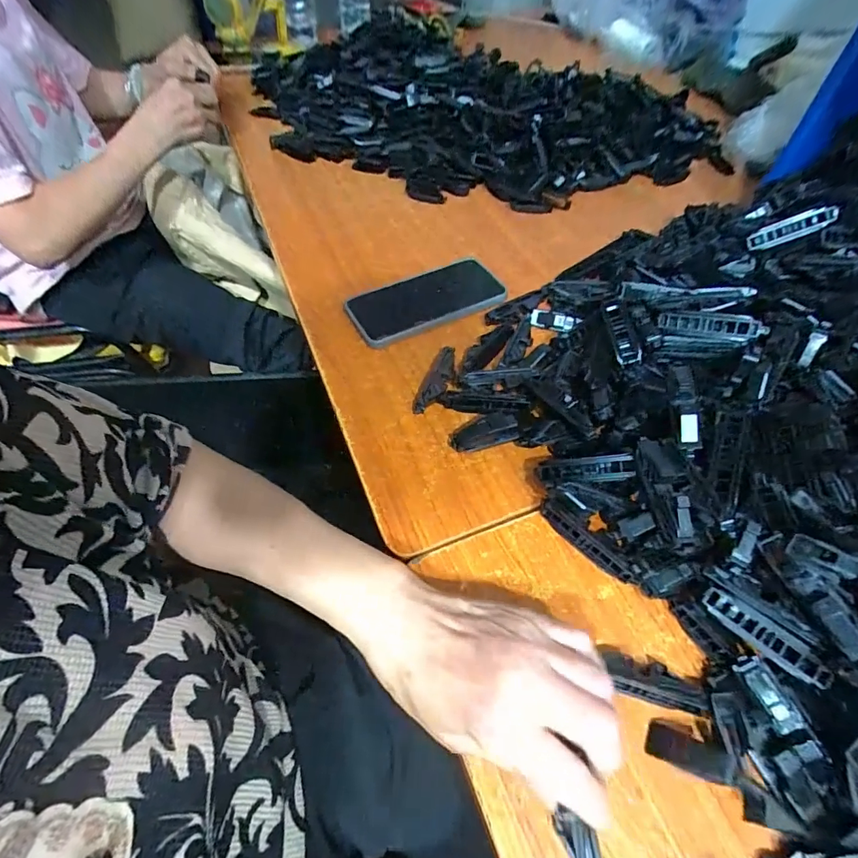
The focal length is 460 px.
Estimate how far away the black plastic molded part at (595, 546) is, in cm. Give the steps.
Edge pixels: (542, 502), (639, 581)
Physical span ≈ 9.0 cm
Span in pixels = sqrt((639 - 542)^2 + (581 - 502)^2) = 125 px
Distance from the camera = focal length * physical span / span in pixels = 460 * 9.0 / 125 = 33.1 cm
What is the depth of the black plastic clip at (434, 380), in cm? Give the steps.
Edge pixels: (452, 347), (417, 414)
Physical span ≈ 6.9 cm
Span in pixels = sqrt((452 - 417)^2 + (414 - 347)^2) = 76 px
Distance from the camera = focal length * physical span / span in pixels = 460 * 6.9 / 76 = 41.8 cm
